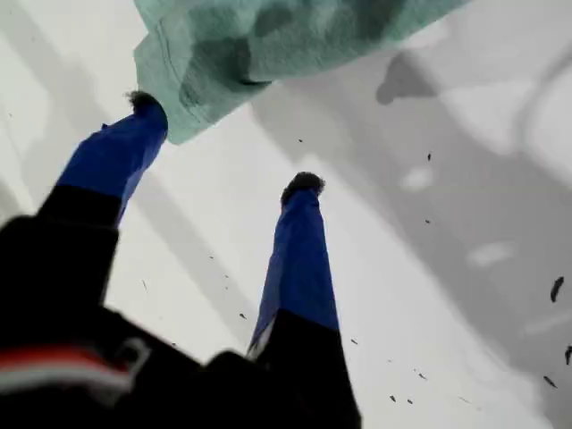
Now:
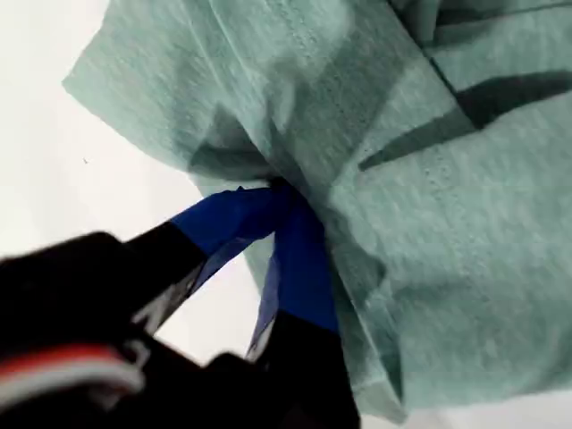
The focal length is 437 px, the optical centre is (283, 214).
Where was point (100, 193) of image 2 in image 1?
out of view
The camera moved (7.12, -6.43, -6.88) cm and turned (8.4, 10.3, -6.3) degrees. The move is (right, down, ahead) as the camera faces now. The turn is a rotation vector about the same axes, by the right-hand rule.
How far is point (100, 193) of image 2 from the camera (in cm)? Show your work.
Match in image 1: out of view, so can't triangulate
Depth by eye ≈ 20.5 cm
